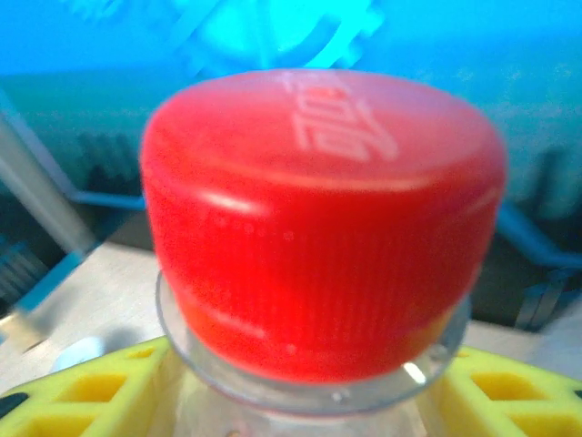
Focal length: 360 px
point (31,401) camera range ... 0.060 m
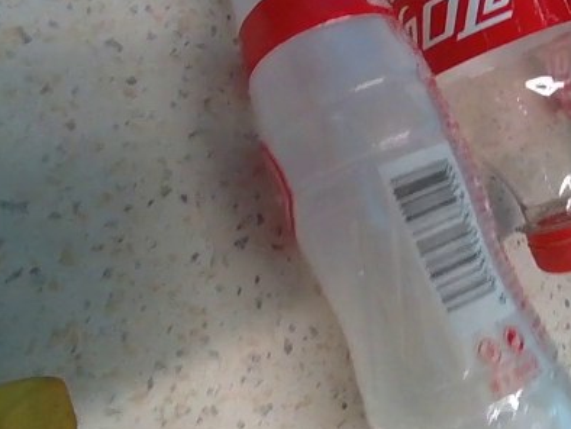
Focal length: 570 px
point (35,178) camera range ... 0.144 m
